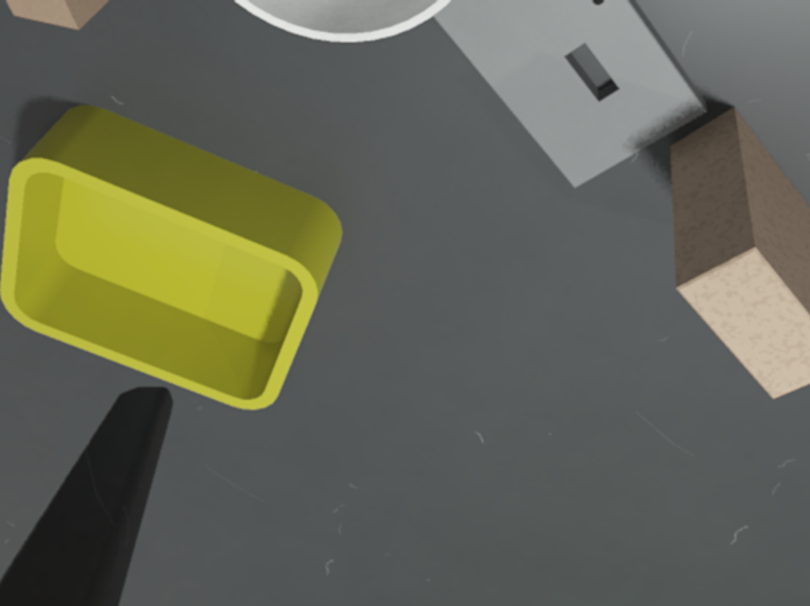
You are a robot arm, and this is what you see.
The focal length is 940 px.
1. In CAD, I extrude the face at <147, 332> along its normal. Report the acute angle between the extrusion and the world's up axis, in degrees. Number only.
90
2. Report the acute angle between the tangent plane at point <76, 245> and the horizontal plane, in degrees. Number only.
0
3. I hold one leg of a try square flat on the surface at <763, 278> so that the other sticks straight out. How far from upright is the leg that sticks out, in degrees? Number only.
0
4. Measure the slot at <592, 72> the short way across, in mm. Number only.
10
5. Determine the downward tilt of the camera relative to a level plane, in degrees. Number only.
48
